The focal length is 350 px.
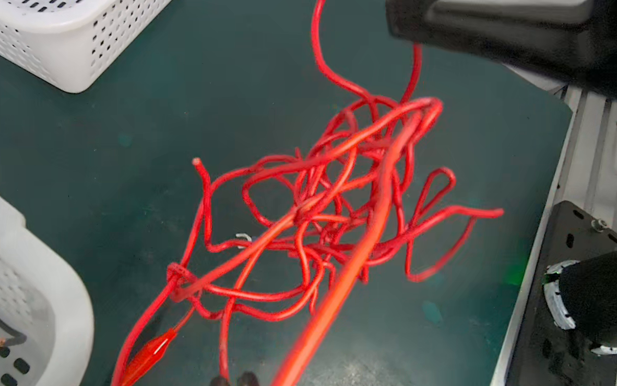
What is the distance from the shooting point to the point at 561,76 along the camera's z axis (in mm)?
136

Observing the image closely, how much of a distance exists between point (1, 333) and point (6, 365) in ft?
0.063

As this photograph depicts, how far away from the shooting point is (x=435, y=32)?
0.474 feet

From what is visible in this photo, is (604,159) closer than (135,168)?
No

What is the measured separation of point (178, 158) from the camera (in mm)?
285

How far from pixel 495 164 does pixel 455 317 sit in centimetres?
16.9

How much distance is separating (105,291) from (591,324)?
358 mm

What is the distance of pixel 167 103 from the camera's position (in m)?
0.306

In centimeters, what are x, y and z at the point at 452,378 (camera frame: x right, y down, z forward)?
(10.2, 12.9, 29.1)

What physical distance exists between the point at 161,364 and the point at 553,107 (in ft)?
1.639

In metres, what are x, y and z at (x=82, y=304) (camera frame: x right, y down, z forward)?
(-0.092, 0.042, 0.125)

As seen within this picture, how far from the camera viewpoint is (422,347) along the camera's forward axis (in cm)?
29.3

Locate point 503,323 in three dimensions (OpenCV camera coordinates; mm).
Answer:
(153, 100, 329)

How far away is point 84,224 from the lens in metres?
0.233

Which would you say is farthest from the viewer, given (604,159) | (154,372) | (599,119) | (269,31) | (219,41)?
(599,119)

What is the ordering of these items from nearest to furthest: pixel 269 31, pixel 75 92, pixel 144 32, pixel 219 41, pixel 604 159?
pixel 75 92 < pixel 144 32 < pixel 219 41 < pixel 269 31 < pixel 604 159

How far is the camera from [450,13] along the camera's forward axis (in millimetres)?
142

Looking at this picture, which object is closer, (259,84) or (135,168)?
(135,168)

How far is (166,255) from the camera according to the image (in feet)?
0.811

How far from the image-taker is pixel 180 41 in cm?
34.3

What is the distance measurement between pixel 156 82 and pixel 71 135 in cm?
9.2

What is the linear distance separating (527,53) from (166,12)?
340 mm

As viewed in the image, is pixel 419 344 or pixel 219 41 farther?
pixel 219 41
